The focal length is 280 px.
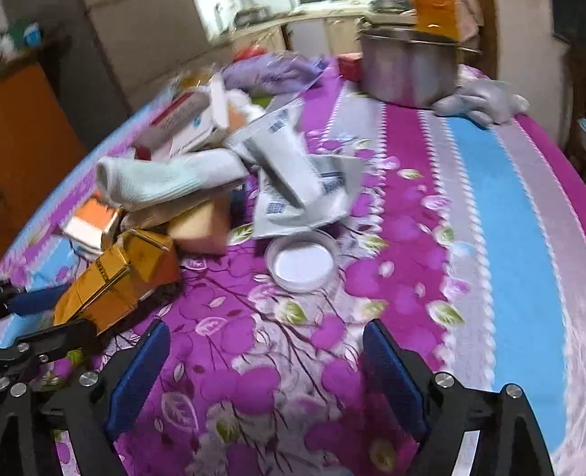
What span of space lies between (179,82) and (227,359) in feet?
2.000

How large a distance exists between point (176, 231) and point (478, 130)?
0.325 metres

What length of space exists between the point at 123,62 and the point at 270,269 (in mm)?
868

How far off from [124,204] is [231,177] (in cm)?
6.8

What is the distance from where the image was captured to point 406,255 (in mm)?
162

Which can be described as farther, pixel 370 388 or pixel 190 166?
pixel 190 166

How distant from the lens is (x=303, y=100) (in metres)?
0.356

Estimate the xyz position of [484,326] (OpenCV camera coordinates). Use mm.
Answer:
(108, 47, 121)

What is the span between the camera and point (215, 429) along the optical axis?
0.110m

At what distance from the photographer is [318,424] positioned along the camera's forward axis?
0.107m

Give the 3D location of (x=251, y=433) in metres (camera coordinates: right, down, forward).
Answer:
(-0.018, 0.094, 0.108)

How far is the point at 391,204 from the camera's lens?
19.3 cm

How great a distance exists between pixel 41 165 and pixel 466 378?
1.050m

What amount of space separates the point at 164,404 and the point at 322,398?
3.40 inches

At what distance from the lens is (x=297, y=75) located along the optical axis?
1.160ft

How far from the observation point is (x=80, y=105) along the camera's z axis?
697 mm

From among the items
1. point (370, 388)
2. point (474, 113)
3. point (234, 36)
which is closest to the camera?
point (370, 388)

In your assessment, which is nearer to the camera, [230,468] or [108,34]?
[230,468]

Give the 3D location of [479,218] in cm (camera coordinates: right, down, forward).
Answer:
(13.9, -1.5, 17.0)

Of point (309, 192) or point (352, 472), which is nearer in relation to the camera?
point (352, 472)

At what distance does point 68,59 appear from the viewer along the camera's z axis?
0.543 metres

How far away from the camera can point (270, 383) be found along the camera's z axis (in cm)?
12.4

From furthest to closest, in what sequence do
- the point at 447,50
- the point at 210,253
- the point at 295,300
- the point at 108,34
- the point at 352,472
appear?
the point at 108,34 > the point at 447,50 > the point at 210,253 > the point at 295,300 > the point at 352,472
